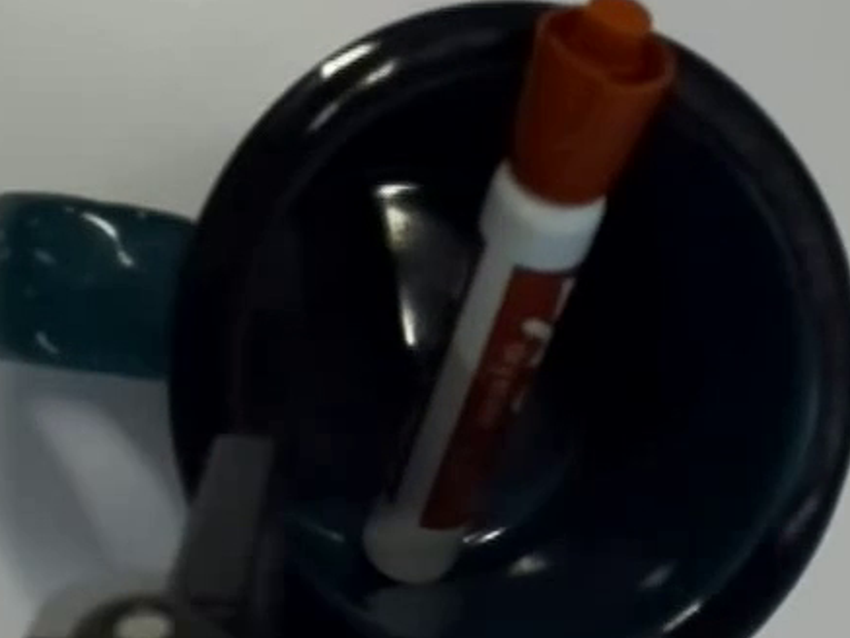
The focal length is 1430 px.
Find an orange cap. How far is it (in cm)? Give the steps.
Pixel: (598, 74)
Opposite edges: (525, 83), (652, 114)
Span in pixels = √((652 − 525)² + (114 − 83)²) = 131 px
True span ≈ 1.7 cm
Distance from the camera = focal length × true span / span in pixels = 1430 × 1.7 / 131 = 18.6 cm
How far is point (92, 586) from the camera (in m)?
0.271
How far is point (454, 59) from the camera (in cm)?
20.0
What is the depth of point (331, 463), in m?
0.255
